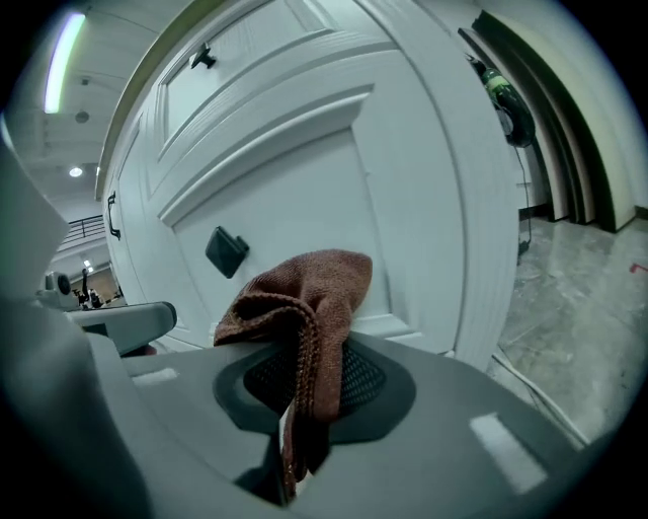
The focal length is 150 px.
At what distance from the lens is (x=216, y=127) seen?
0.277 feet

